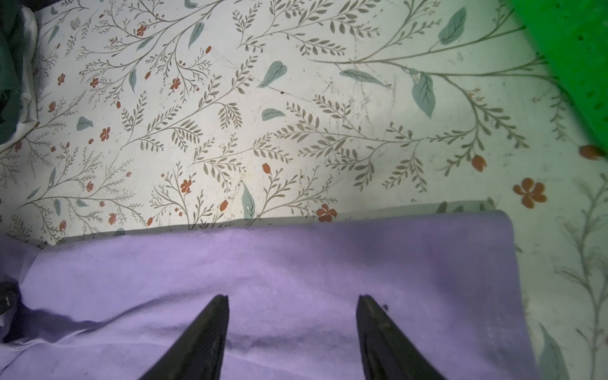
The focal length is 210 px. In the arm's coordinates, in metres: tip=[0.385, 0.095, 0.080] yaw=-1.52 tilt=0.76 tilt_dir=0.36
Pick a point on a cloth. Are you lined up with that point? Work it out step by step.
Cloth: pixel (115, 294)
Where the gripper would land if lowered vertically: (316, 280)
Gap right in the picture ≈ -0.195 m
Gap up in the picture ≈ -0.018 m
Picture right, in the arm's axes = (cos(yaw), sin(yaw)) = (cos(-1.52), sin(-1.52)) = (0.051, -0.999)
Picture up, in the arm's axes = (-sin(yaw), cos(yaw)) = (0.999, 0.051)
Move = gap right · picture right + gap up · picture up = -0.195 · (0.051, -0.999) + (-0.018) · (0.999, 0.051) = (-0.028, 0.194) m
Target = tip + move = (0.385, 0.095) + (-0.028, 0.194) = (0.357, 0.289) m
Length of the move = √((-0.028)² + 0.194²) = 0.196 m
Lined up (within 0.02 m)? 0.196 ≥ 0.02, so no
